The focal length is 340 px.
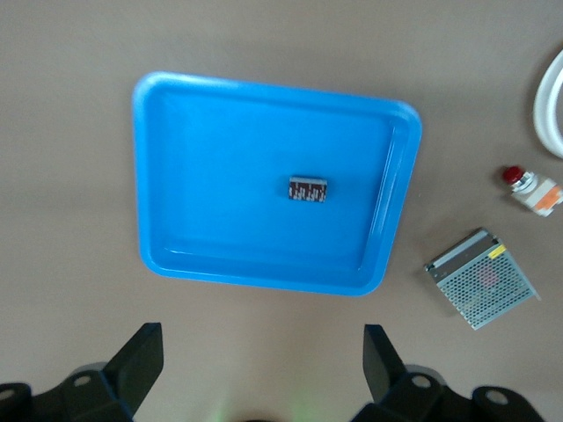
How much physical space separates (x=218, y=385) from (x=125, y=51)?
0.530m

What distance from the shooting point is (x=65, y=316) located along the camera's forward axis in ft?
1.743

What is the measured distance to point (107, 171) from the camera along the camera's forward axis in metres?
0.443

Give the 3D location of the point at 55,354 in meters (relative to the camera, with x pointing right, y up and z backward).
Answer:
(-0.380, -0.233, -0.561)

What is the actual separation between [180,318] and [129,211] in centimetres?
18.9

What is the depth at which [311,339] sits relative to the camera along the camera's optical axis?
0.552 metres

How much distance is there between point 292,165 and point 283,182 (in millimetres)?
25

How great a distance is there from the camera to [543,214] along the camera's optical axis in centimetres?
44.7

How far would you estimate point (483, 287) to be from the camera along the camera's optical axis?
0.469 m

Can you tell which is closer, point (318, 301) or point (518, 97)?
point (518, 97)

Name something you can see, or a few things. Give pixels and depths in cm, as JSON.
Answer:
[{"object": "blue tray", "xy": [255, 233], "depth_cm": 47.6}]

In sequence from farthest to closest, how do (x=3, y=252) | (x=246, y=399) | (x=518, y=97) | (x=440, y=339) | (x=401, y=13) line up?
(x=246, y=399), (x=440, y=339), (x=3, y=252), (x=518, y=97), (x=401, y=13)

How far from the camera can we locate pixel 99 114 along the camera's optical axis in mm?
415

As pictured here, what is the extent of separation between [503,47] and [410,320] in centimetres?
39.4

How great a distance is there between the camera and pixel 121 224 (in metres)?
0.472

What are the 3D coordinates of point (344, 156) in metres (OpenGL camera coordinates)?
(0.077, 0.074, -0.436)

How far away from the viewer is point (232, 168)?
0.440 meters

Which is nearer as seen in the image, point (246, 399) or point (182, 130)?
point (182, 130)
